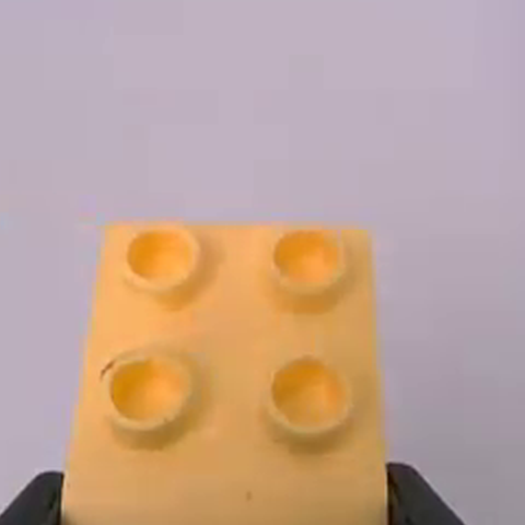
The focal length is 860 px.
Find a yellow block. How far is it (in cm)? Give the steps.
Position in the image: (226, 506)
Opposite edges: (68, 457), (383, 465)
Apparent size = √((383 − 68)² + (465 − 457)²) = 315 px
True size ≈ 3.1 cm
Depth = focal length × true size ÷ apparent size = 860 × 3.1 ÷ 315 = 8.5 cm
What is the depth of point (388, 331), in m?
0.231
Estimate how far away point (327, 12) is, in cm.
27.4
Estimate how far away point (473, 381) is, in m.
0.220
